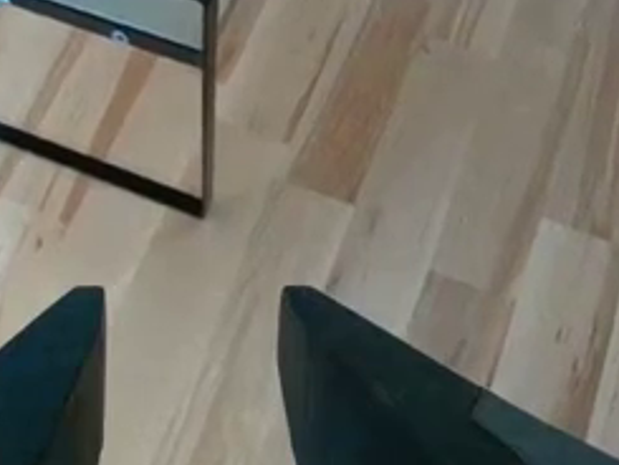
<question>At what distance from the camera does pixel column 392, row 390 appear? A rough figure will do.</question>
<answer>around 0.08 m</answer>
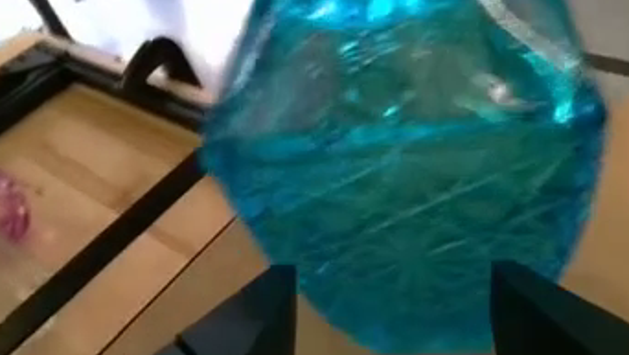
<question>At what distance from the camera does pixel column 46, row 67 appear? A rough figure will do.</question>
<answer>around 0.63 m</answer>
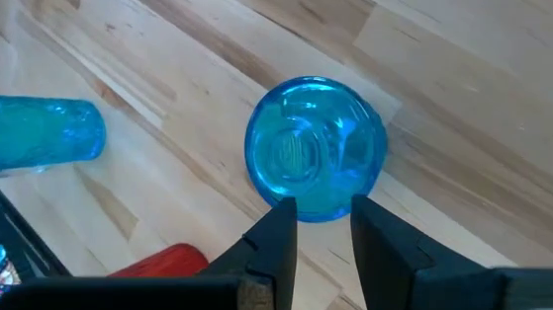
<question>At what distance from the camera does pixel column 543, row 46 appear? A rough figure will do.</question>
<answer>around 0.16 m</answer>
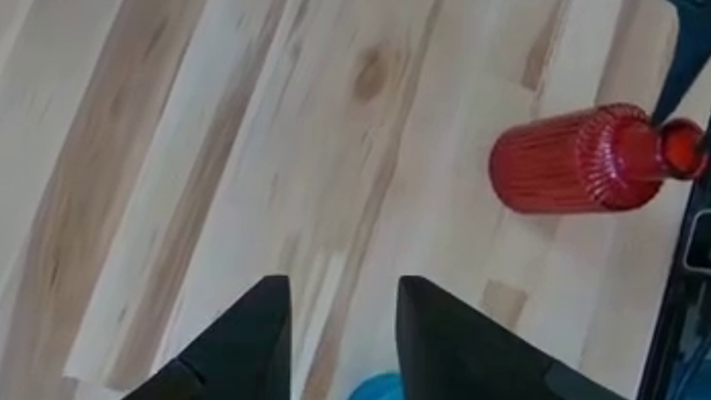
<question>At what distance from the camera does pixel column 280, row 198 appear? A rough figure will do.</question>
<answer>around 0.39 m</answer>
